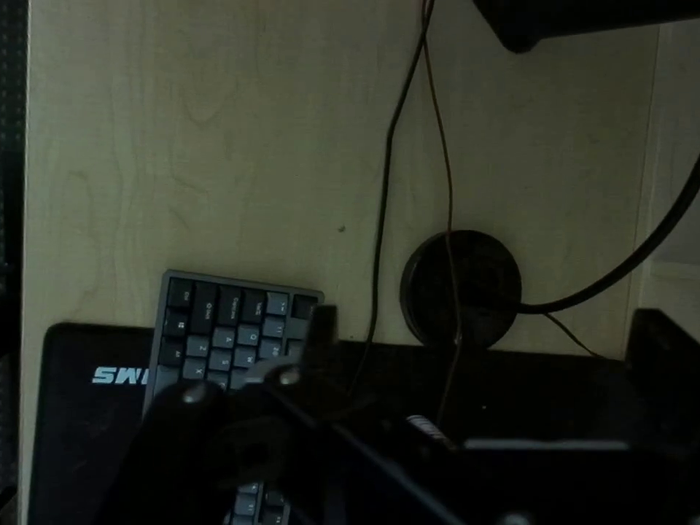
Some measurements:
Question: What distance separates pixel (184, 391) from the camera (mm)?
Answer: 109mm

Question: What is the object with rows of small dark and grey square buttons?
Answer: A computer keyboard

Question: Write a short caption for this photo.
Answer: A dim overhead view of a desk with a keyboard, a black mat, loose cables and a round black base.

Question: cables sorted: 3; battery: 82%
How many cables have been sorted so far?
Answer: So far, 3 cables have been sorted.

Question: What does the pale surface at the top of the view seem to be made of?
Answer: It seems to be made of light wood or a wood-look laminate.

